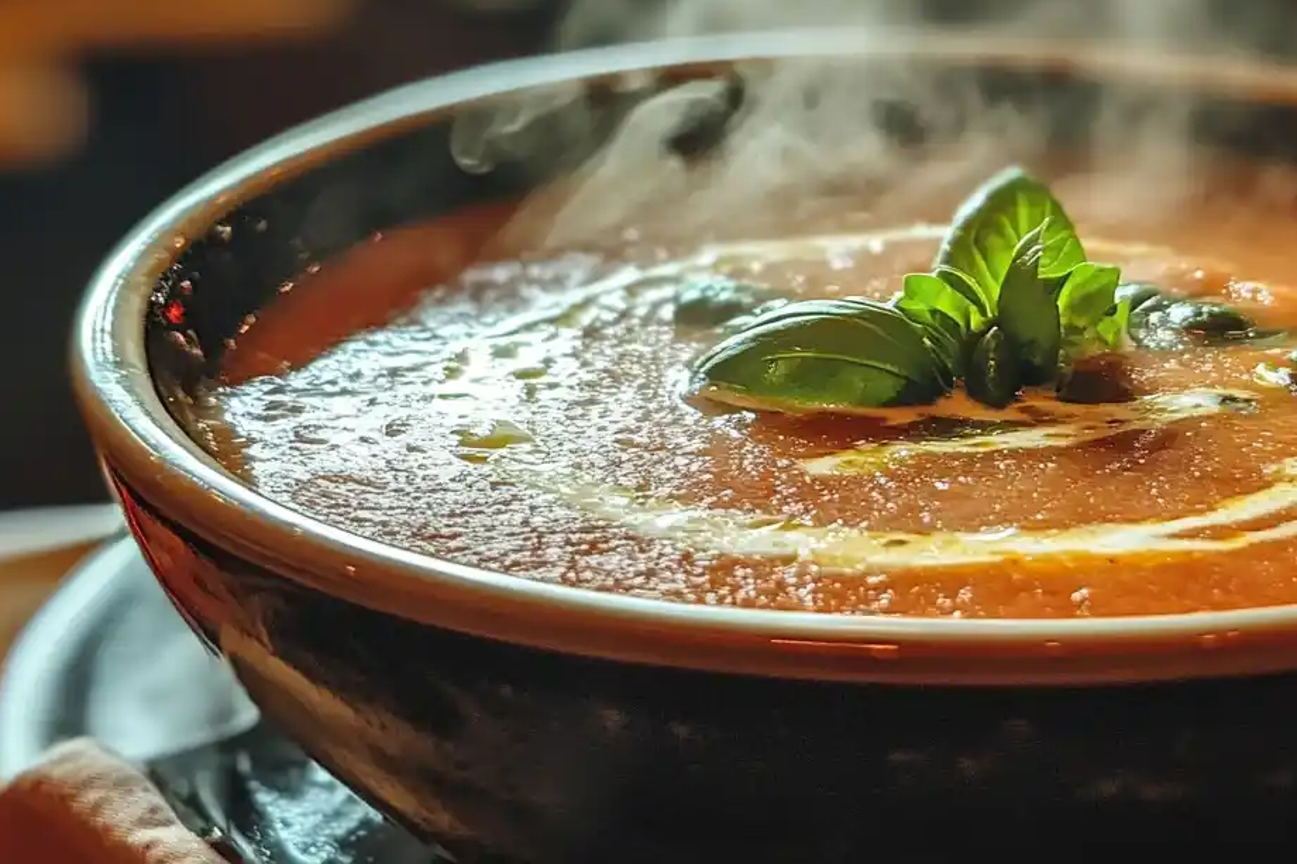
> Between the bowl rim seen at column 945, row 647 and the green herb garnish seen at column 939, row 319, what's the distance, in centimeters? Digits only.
8.6
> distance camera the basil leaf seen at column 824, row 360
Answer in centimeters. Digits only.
31.8
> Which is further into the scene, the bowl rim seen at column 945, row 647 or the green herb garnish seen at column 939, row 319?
green herb garnish
